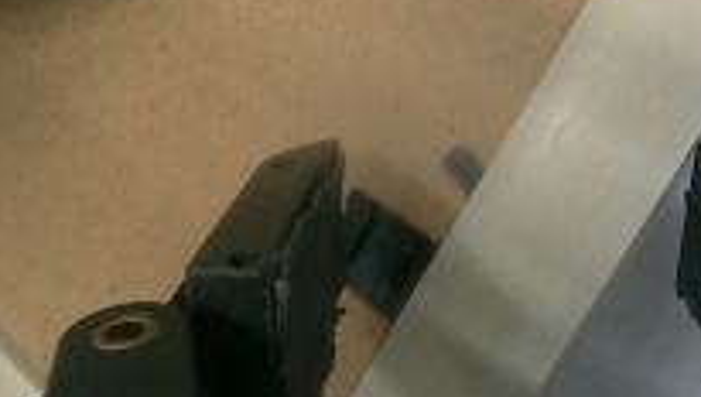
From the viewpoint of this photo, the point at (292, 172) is 9 cm away.
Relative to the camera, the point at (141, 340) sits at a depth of 7 cm.
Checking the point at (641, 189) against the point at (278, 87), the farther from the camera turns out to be the point at (278, 87).
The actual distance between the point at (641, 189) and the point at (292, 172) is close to 4 cm.
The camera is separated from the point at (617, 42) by 10 cm.
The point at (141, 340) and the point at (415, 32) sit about 7 cm from each other.
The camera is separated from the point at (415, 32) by 12 cm.
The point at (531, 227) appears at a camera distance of 11 cm.
